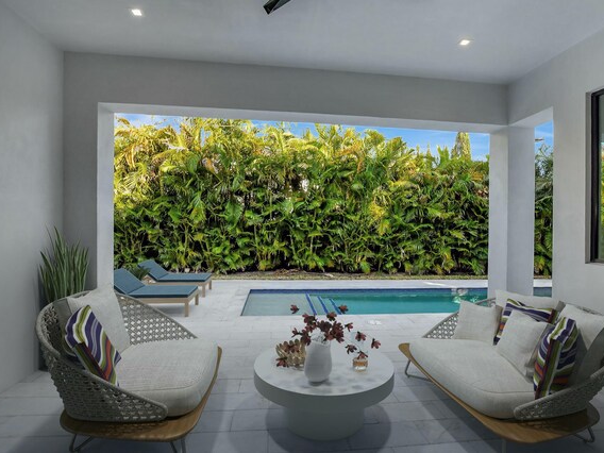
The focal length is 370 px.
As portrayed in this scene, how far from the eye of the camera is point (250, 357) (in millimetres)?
3928

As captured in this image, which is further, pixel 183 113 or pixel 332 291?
pixel 332 291

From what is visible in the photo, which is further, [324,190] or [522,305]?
[324,190]

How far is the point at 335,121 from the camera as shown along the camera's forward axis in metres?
4.83

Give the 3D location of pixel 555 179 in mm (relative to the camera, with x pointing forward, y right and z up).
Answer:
(3931, 2770, 516)

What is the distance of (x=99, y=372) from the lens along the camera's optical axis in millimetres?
2109

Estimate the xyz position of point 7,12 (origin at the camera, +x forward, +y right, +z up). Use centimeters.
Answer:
(322, -251, 183)

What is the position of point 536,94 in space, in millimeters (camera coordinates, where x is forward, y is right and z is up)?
(4260, 2770, 1562)

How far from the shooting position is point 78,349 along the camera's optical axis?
207cm

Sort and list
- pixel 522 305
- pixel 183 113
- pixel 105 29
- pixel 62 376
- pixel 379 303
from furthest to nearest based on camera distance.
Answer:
pixel 379 303 > pixel 183 113 > pixel 105 29 > pixel 522 305 > pixel 62 376

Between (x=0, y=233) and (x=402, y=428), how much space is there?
3524mm

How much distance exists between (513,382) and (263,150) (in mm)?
7525

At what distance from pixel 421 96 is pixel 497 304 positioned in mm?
2783

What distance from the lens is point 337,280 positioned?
8931mm

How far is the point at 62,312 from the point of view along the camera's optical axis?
2531 millimetres

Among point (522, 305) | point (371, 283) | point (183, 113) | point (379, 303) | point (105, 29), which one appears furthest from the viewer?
point (371, 283)

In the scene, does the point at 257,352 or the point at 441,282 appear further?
the point at 441,282

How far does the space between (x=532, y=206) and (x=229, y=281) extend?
6265 mm

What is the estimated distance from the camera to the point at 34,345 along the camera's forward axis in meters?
3.61

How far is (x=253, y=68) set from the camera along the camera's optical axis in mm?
4375

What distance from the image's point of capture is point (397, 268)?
31.8 ft

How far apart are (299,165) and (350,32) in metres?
5.29

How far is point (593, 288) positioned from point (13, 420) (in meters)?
4.92
